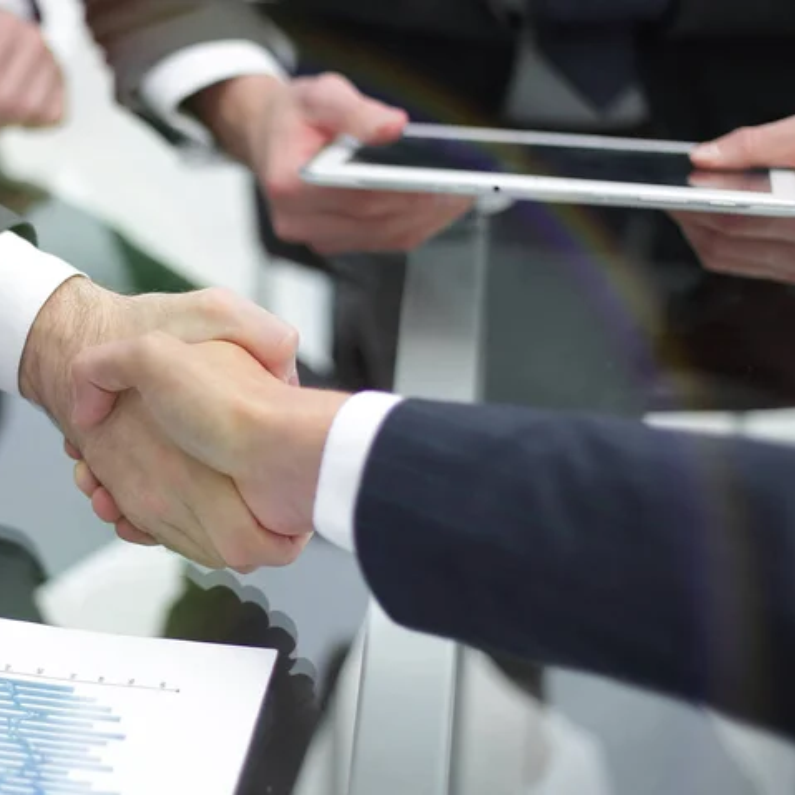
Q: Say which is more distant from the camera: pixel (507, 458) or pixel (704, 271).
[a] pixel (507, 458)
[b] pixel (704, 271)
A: b
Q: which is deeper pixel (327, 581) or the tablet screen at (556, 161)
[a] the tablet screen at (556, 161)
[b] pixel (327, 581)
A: a
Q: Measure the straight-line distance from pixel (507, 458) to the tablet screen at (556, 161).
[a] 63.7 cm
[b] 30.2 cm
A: b
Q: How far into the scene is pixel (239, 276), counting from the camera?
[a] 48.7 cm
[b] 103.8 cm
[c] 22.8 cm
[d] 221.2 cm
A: b
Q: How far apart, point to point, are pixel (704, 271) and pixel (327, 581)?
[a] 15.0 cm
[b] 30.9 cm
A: b
